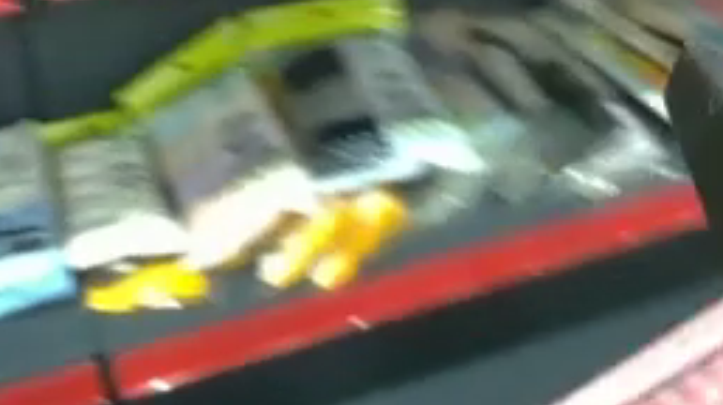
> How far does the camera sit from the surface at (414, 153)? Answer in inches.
It's roughly 30.9 inches from the lens.
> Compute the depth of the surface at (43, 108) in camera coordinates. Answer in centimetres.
Around 86.2 centimetres.
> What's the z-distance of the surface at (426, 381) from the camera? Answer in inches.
46.5 inches, roughly.
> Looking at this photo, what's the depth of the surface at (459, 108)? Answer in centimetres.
86.4 centimetres.
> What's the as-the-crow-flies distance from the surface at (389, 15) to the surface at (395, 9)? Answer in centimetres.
About 0.8 centimetres.
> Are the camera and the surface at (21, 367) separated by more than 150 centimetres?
no
